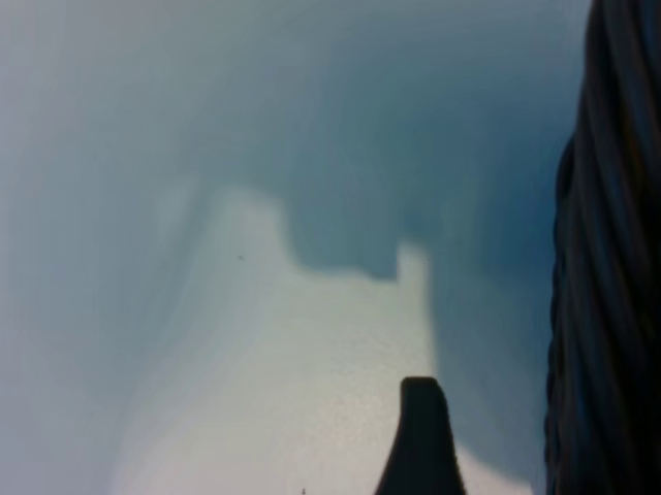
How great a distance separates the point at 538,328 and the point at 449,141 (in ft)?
0.188

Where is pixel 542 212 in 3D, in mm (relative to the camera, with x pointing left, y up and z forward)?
(-56, 6, 145)

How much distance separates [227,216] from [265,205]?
1.0 cm

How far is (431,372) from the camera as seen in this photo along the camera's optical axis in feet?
0.487

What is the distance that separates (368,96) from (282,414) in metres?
0.089

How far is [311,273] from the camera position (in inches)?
5.67

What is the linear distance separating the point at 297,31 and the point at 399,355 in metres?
0.090

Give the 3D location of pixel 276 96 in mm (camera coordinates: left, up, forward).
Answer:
(16, 36, 138)

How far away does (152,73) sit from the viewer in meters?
0.136

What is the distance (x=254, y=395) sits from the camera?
0.485 feet

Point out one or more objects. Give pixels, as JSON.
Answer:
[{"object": "wicker", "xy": [609, 310]}]

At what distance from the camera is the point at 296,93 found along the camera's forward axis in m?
0.138

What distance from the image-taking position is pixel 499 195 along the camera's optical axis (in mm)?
144

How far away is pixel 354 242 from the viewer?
0.471ft

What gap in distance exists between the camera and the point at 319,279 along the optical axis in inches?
5.69
